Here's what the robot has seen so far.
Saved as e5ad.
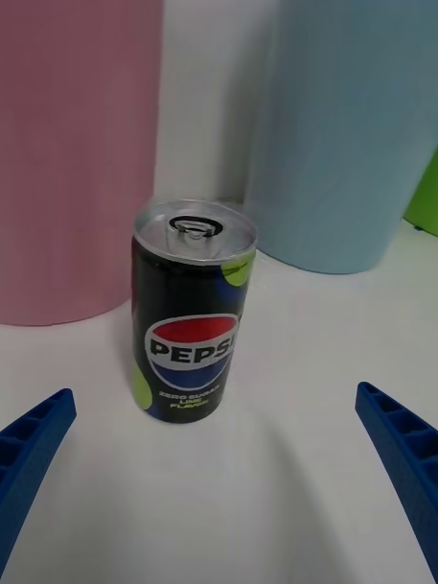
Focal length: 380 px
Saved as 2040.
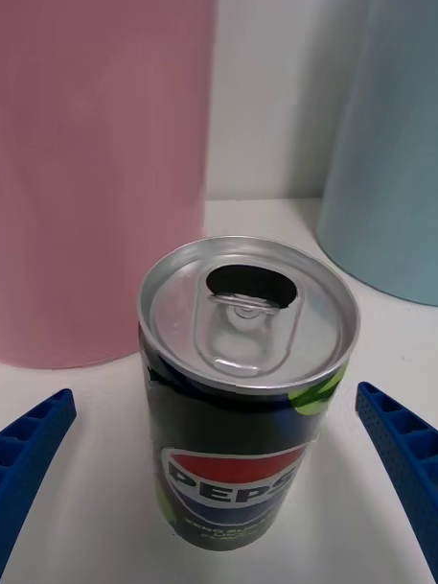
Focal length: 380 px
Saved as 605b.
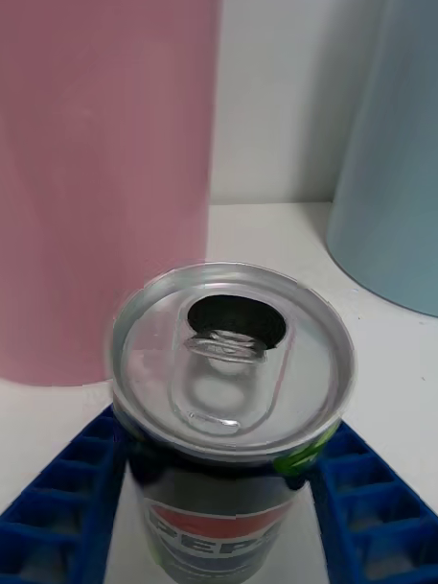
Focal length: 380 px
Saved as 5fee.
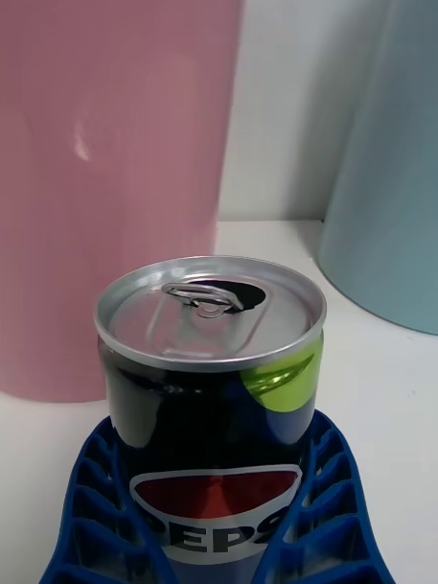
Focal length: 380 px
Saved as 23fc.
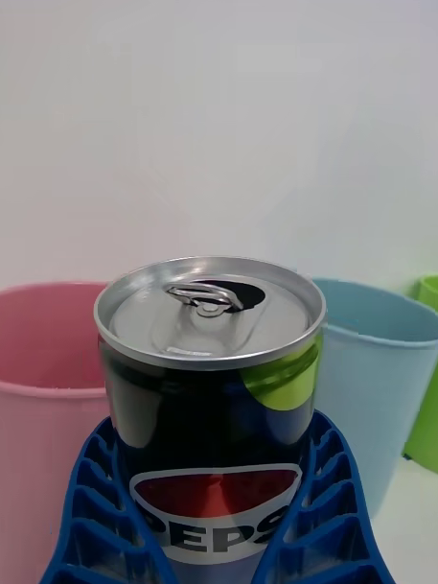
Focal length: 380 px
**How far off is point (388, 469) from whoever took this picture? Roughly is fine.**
About 14 inches from the camera.

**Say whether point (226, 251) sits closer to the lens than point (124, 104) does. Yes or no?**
No.

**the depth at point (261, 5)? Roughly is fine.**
Around 13 inches.

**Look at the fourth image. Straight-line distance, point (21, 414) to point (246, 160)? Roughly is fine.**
Close to 10 inches.

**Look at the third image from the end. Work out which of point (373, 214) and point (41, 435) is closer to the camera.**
Point (41, 435) is the nearer one.

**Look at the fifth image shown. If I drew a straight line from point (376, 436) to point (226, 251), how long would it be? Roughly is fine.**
Roughly 9 inches in a straight line.

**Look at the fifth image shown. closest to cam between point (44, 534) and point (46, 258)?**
Point (44, 534) is closest.

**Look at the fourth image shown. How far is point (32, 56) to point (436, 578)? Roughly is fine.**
My estimate is 9 inches.

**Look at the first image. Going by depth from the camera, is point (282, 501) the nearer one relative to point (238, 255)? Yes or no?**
No.

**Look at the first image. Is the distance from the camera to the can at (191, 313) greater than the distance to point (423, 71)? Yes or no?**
No.

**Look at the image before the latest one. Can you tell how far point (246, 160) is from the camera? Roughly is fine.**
Roughly 12 inches from the viewpoint.

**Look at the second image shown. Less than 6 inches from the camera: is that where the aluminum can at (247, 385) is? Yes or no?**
Yes.

